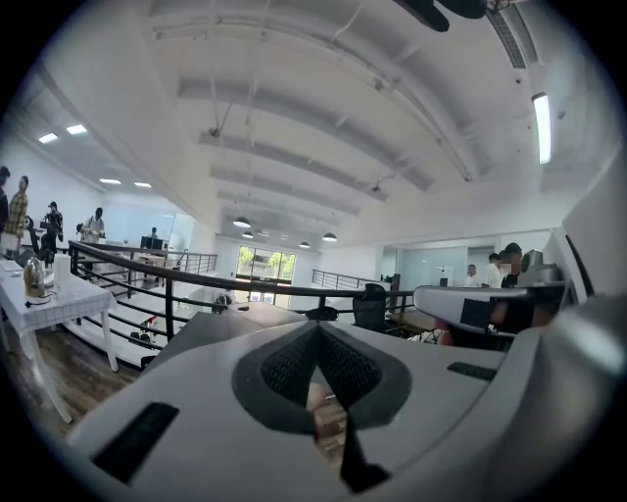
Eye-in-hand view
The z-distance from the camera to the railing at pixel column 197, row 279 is 3.2 ft.
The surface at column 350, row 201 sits 17.3 ft from the camera.
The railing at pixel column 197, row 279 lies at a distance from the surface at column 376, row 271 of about 16.6 ft.
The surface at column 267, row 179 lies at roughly 14.6 ft from the camera.
